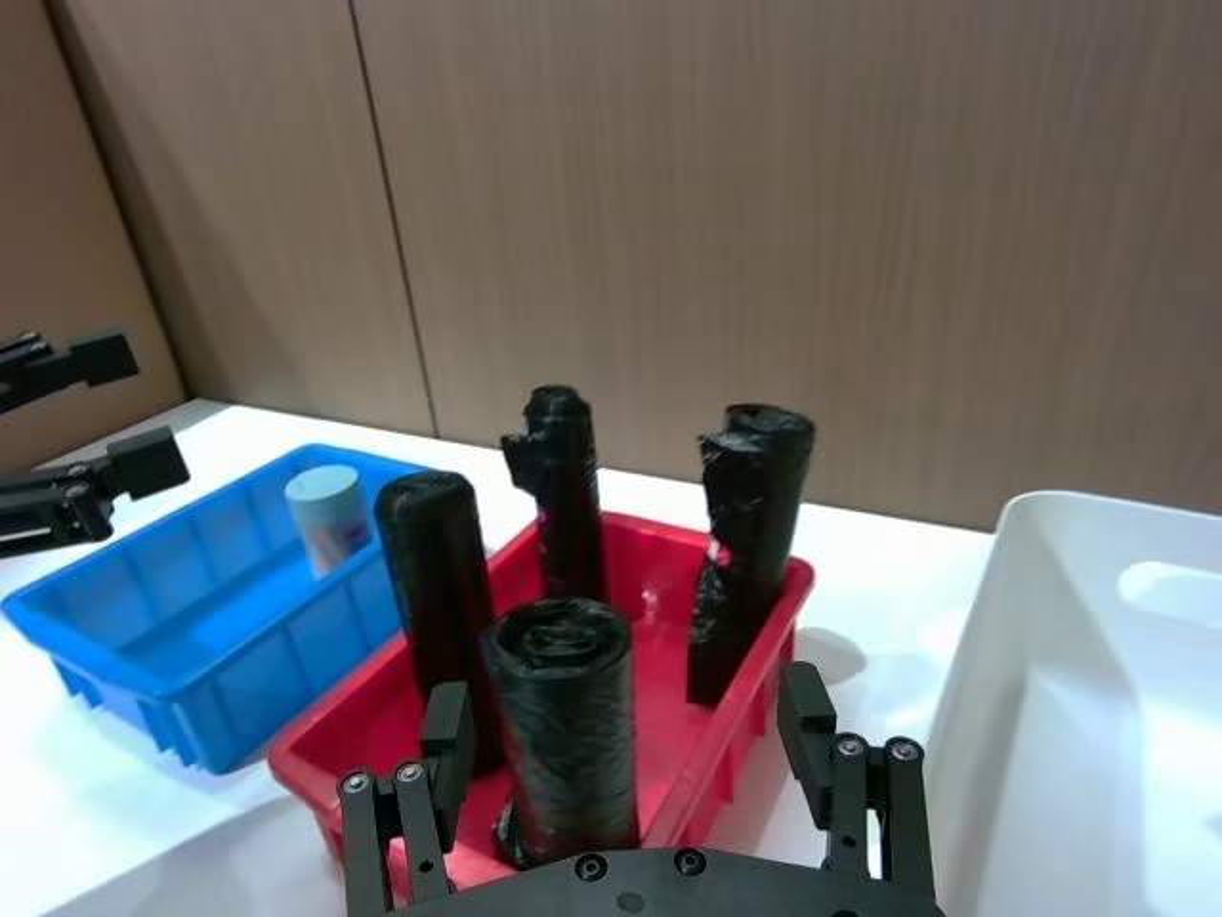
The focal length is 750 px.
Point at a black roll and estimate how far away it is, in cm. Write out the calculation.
Position in the image: (558, 650)
Opposite edges: (506, 734), (632, 728)
Size in the image = sqrt((632 - 506)^2 + (734 - 728)^2) = 126 px
Physical size ≈ 4.1 cm
Distance from the camera = focal length * physical size / size in the image = 750 * 4.1 / 126 = 24.4 cm
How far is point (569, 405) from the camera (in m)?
0.42
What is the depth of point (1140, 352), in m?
0.47
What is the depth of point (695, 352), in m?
0.60
